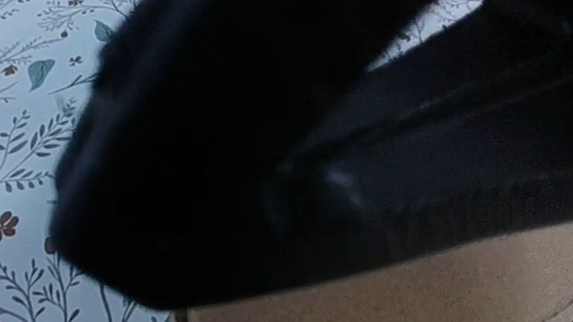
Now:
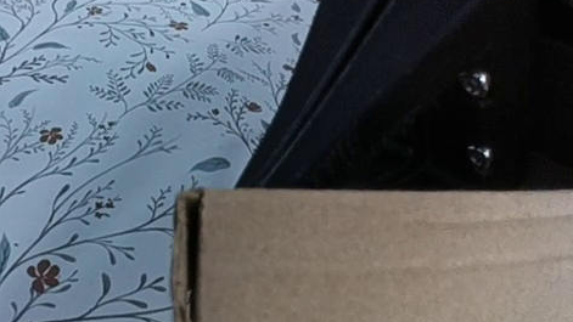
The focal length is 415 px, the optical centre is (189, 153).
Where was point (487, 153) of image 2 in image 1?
moved
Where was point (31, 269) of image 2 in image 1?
hidden
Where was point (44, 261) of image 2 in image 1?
hidden
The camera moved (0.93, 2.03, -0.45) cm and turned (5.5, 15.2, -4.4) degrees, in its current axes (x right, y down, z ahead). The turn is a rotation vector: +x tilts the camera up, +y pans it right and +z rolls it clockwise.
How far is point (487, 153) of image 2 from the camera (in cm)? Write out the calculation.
In image 1: it moved, so can't triangulate
Depth ≈ 7.3 cm
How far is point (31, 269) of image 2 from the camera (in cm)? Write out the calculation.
In image 1: hidden, so can't triangulate
Depth ≈ 16.8 cm
